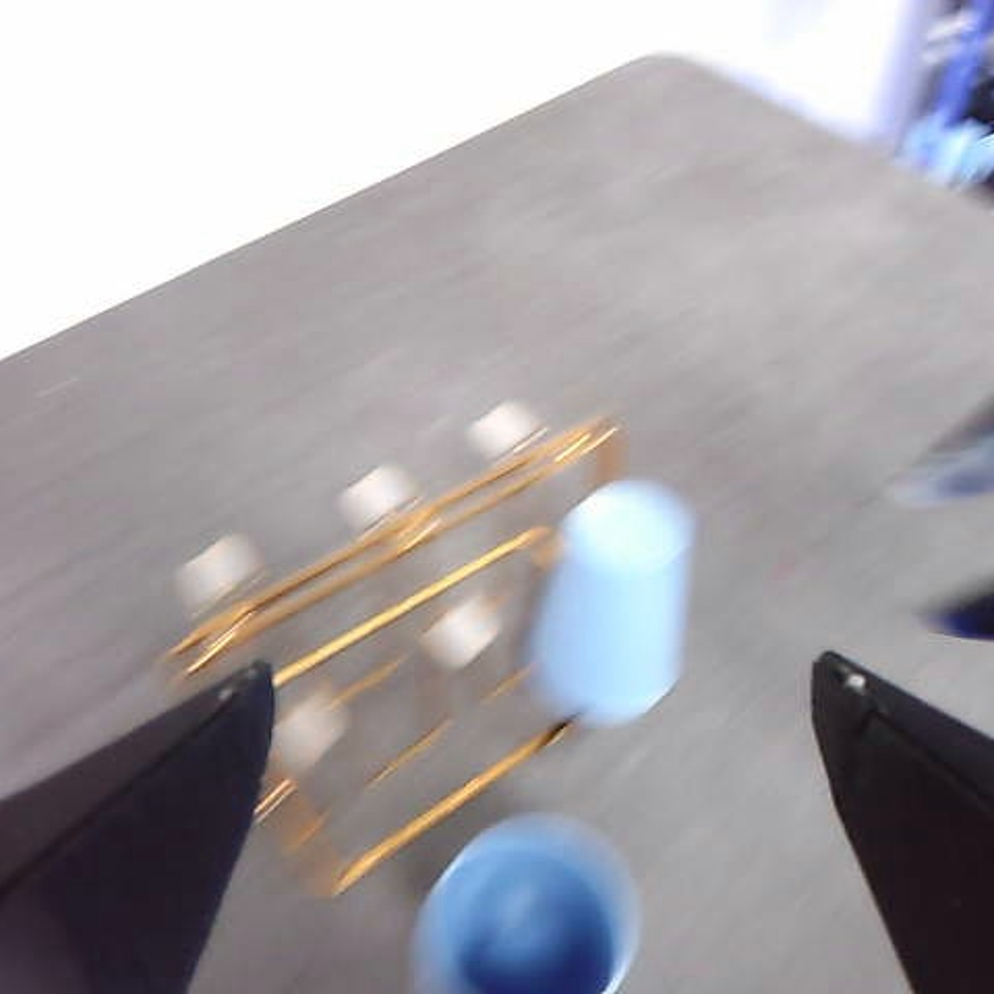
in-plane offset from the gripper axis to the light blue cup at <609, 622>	right by 1.3 in / down by 5.9 in
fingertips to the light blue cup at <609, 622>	13.3 in
